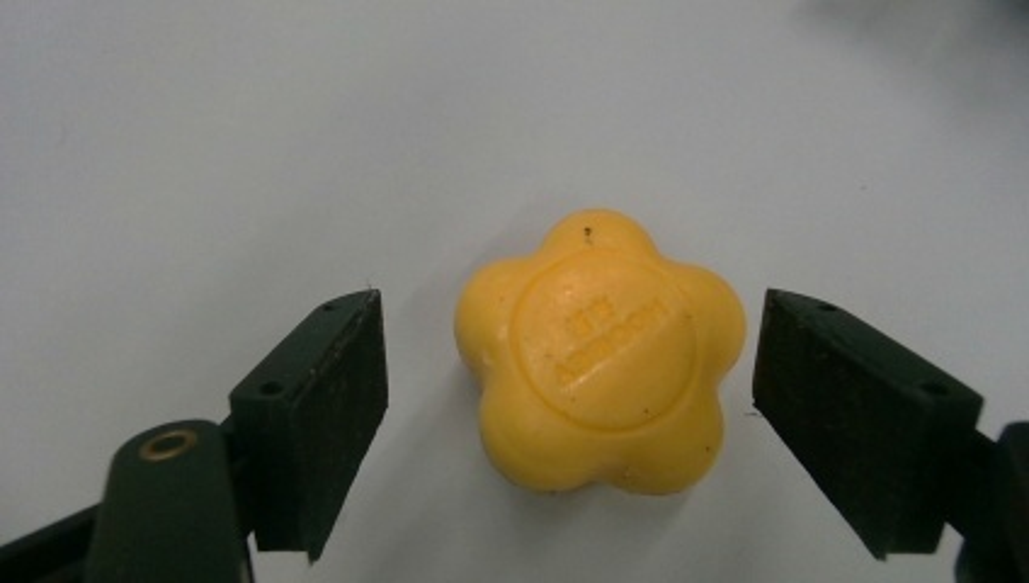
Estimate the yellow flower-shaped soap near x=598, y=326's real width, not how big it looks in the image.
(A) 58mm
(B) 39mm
(A)
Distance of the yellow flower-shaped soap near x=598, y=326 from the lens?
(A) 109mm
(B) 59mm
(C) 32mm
(A)
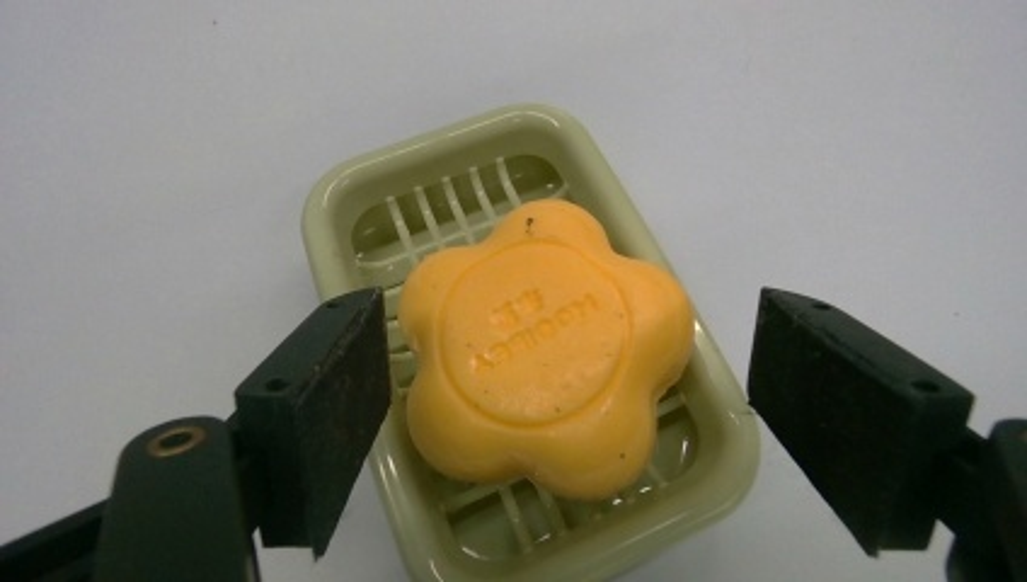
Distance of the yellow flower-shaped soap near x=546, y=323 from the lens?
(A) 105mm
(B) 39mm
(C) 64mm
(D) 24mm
(A)
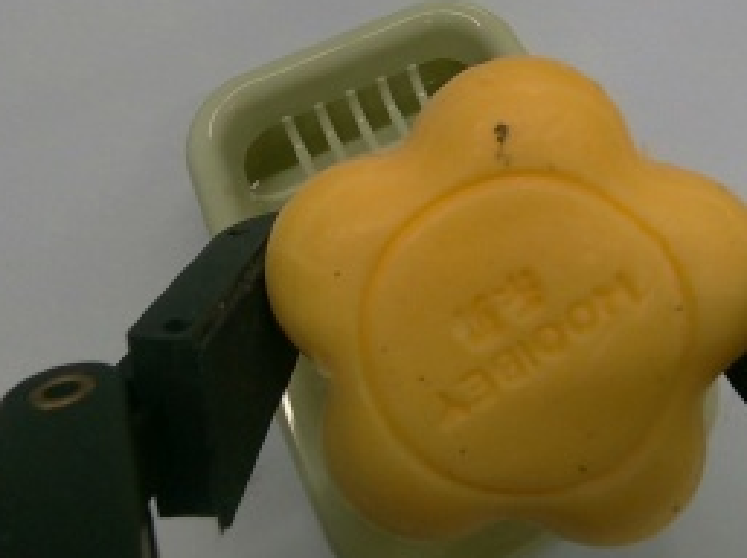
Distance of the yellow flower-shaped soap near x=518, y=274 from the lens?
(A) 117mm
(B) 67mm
(B)
